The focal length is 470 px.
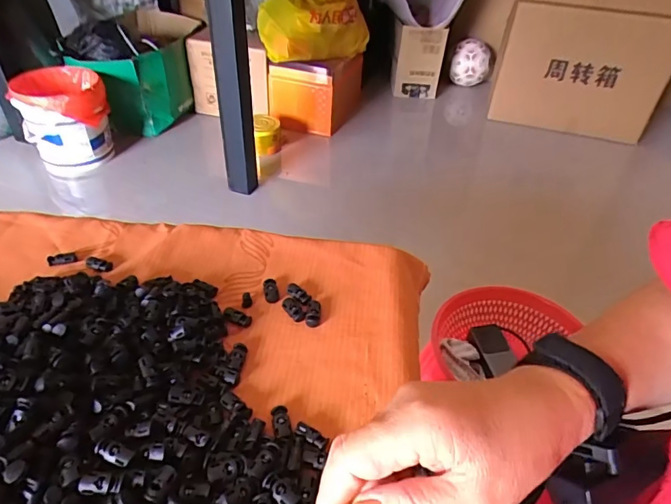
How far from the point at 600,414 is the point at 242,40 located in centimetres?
111.6

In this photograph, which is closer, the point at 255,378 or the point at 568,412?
the point at 568,412

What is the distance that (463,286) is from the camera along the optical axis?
2068mm

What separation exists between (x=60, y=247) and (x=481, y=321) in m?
0.67

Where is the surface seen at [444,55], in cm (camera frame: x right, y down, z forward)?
(58.2, -104.3, 249.2)

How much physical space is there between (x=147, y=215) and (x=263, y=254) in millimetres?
1401

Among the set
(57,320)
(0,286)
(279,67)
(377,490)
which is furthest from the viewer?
(279,67)

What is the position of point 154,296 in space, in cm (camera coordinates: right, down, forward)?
(-16.6, 4.1, 43.1)

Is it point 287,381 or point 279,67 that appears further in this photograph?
point 279,67

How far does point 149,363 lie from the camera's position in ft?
1.23

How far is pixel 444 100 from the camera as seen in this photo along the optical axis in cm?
236.9

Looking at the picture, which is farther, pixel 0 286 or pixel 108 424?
pixel 0 286

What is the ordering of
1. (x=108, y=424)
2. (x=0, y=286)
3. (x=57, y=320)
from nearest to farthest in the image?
(x=108, y=424)
(x=57, y=320)
(x=0, y=286)

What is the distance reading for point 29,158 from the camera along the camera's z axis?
1521 millimetres

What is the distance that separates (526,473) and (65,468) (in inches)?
11.19

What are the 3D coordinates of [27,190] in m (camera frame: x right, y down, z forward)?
(-1.041, -0.209, 1.587)

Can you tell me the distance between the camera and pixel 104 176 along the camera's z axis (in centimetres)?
160.0

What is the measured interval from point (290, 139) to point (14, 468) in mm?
1786

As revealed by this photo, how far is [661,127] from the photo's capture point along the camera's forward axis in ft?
6.71

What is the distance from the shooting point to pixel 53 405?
32.5 centimetres

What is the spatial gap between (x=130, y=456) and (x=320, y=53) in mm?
1594

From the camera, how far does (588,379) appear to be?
0.27 meters

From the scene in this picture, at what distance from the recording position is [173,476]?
31.1 centimetres
